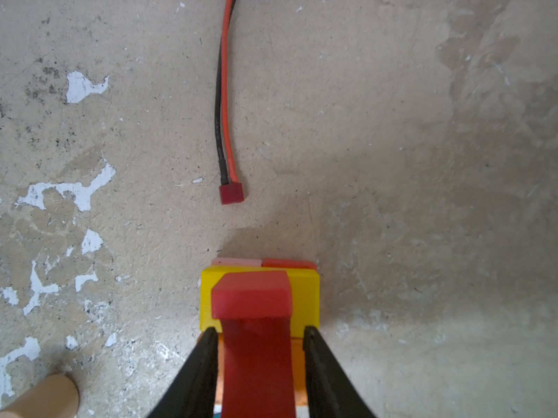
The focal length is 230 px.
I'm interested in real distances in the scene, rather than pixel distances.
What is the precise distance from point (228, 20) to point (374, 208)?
0.461 ft

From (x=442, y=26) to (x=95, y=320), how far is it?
0.907ft

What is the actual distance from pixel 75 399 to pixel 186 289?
91 millimetres

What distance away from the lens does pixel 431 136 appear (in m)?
0.15

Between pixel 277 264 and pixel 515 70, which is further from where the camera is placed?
pixel 515 70

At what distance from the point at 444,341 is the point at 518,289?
1.98 inches

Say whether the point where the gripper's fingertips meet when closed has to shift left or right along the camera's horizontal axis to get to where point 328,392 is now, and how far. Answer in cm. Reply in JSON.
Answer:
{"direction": "right", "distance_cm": 2.2}

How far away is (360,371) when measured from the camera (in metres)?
0.14

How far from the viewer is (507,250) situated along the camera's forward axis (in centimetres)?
14.8

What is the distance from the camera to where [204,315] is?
0.371 ft

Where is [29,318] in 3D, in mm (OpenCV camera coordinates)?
(-161, 66, 138)

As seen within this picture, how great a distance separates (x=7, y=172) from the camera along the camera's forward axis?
0.469ft

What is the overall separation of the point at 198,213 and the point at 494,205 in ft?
0.58

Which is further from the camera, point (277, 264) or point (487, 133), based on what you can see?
point (487, 133)

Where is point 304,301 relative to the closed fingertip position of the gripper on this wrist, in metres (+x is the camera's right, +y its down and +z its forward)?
(0.021, -0.008, 0.022)

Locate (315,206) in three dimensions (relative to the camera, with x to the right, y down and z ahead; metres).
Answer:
(0.021, -0.001, 0.147)

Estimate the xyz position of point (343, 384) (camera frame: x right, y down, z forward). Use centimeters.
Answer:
(1.8, 4.6, 6.8)

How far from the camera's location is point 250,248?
14.4cm

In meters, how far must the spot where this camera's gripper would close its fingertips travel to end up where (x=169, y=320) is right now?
0.08

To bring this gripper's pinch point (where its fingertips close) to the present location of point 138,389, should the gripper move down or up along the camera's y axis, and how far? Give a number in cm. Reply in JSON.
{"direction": "down", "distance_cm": 5.4}

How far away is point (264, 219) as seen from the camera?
145 millimetres

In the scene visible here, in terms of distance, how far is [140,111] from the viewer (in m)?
0.15

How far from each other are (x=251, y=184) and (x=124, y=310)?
108 millimetres

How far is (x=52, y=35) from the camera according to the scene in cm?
14.9
